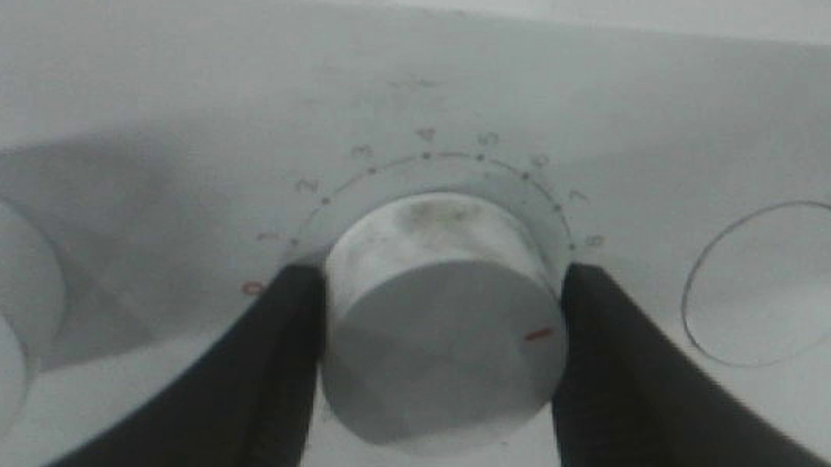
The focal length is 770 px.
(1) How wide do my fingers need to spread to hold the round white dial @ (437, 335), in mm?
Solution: Approximately 33 millimetres
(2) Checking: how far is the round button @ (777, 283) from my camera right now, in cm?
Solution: Approximately 13.2 centimetres
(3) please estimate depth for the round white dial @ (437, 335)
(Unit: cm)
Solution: Approximately 10.4 centimetres
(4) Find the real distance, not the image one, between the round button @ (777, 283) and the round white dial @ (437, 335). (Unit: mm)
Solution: Approximately 64 millimetres
